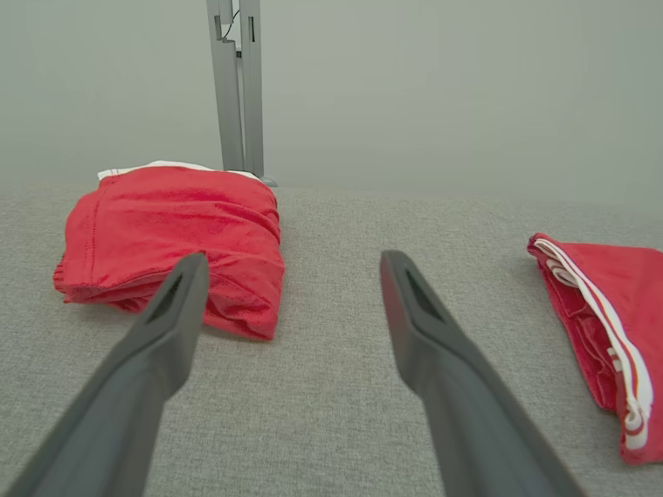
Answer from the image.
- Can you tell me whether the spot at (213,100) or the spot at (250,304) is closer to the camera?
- It's the spot at (250,304).
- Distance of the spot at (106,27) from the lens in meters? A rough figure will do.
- Around 0.63 meters.
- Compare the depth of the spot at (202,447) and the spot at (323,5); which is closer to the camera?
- The spot at (202,447).
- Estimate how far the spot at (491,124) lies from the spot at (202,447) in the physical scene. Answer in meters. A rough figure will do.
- About 0.65 meters.
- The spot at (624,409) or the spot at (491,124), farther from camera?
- The spot at (491,124), by depth.
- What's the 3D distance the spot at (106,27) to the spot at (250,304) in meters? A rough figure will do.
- 0.62 meters or so.
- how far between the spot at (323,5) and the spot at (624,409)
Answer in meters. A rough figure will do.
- That's roughly 0.59 meters.
